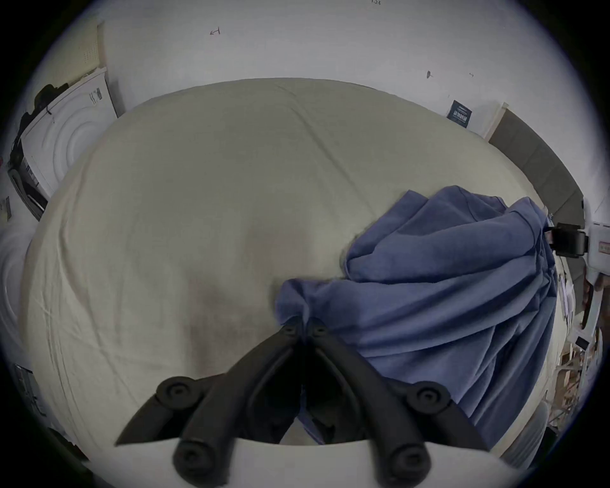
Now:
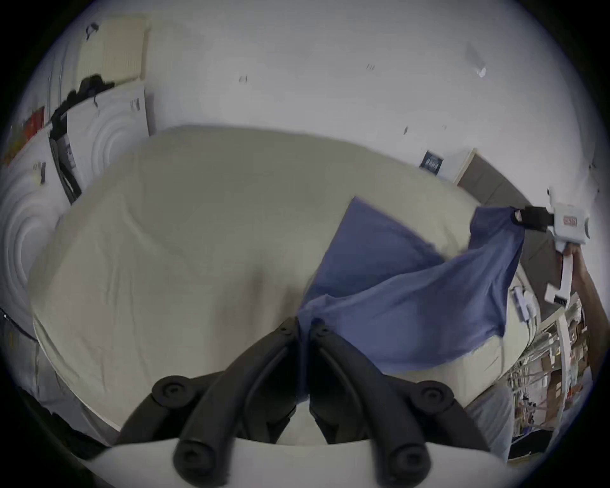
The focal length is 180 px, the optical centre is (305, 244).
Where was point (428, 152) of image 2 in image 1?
[455, 103]
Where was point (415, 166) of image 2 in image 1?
[442, 117]
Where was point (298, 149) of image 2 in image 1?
[294, 90]
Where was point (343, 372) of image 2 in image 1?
on the gripper
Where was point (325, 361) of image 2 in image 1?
on the gripper
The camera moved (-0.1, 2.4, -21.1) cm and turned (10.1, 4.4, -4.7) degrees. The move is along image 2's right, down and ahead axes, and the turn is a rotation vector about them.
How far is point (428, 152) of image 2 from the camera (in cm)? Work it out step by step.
Match in image 1: (455, 103)
Lens distortion: too large to triangulate
Depth ≈ 93.7 cm
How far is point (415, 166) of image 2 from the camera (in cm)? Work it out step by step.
Match in image 1: (442, 117)
Lens distortion: too large to triangulate
Depth ≈ 99.7 cm
